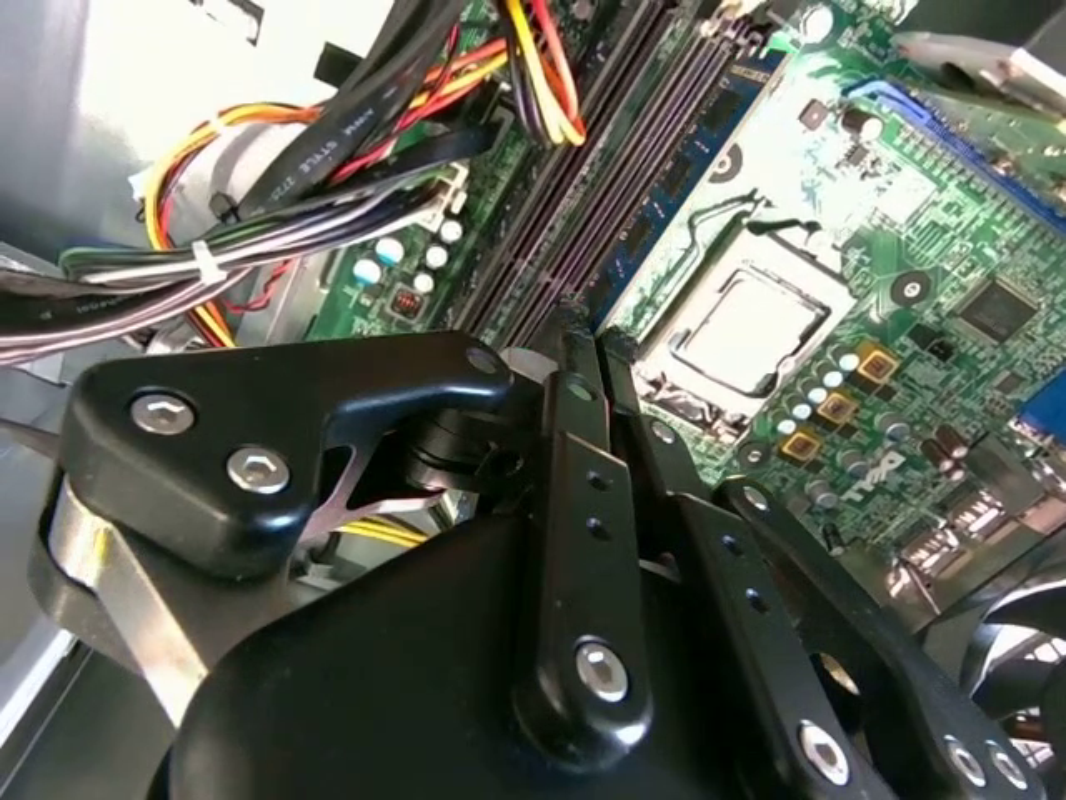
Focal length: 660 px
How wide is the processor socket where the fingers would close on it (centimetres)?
5.6
